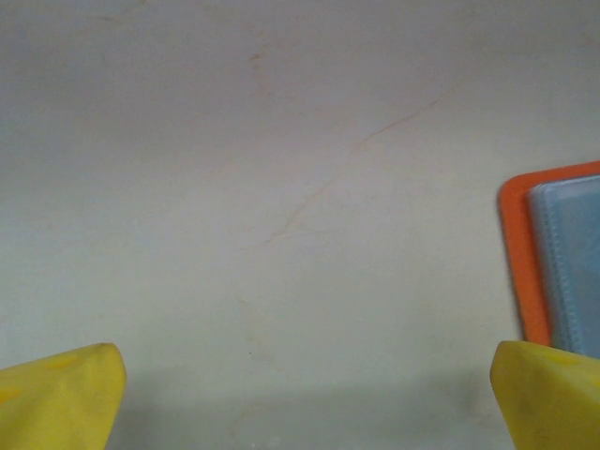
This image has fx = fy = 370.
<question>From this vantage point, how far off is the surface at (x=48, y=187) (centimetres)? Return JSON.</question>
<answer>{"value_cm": 11.9}</answer>
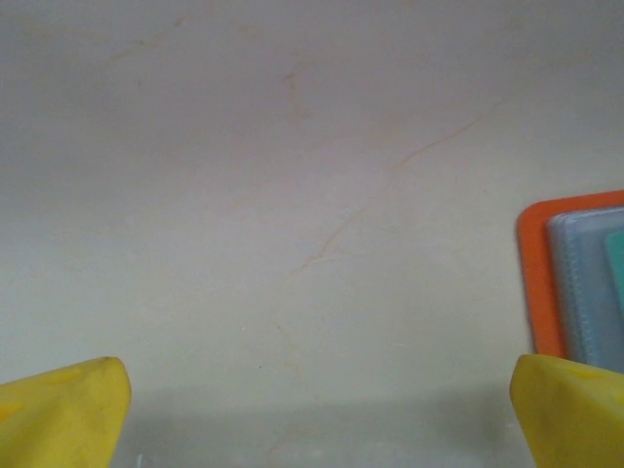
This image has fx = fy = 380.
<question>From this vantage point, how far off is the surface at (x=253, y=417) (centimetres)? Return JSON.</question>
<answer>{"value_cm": 11.8}</answer>
